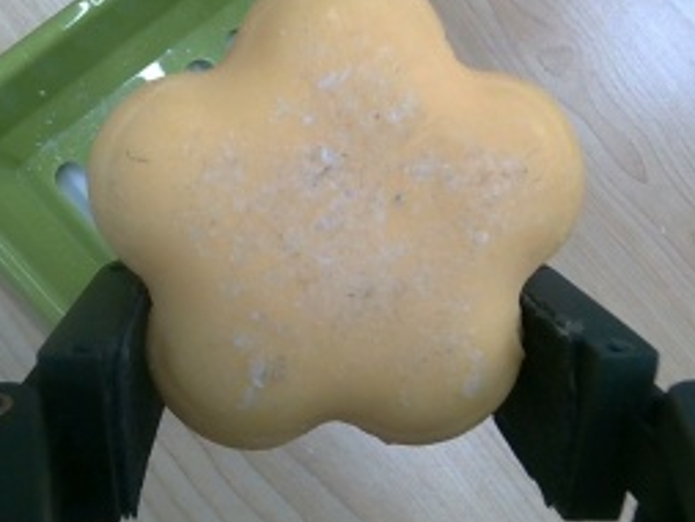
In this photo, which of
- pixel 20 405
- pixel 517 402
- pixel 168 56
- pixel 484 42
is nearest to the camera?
pixel 20 405

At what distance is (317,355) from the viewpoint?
75mm

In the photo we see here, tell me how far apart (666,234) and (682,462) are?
0.650 ft

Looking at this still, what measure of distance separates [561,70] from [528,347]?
0.588 ft

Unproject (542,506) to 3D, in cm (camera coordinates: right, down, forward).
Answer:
(6.8, 8.7, 21.5)

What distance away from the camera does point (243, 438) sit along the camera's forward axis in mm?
77

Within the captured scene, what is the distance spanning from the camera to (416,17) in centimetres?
7.7

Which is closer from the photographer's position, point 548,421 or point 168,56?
point 548,421

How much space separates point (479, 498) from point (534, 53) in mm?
162

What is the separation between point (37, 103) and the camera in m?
0.15

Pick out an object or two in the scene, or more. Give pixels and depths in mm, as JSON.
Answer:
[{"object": "soap", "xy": [331, 207], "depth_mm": 75}, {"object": "dish", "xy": [15, 155], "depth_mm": 154}]

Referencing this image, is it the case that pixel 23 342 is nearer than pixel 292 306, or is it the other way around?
pixel 292 306

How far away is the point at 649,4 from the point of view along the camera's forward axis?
0.24 meters

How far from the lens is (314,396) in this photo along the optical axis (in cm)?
7.6

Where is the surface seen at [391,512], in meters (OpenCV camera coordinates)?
(0.014, 0.085, 0.201)

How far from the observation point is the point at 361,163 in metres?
0.07

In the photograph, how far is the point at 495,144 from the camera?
0.08 m

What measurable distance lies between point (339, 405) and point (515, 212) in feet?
0.11
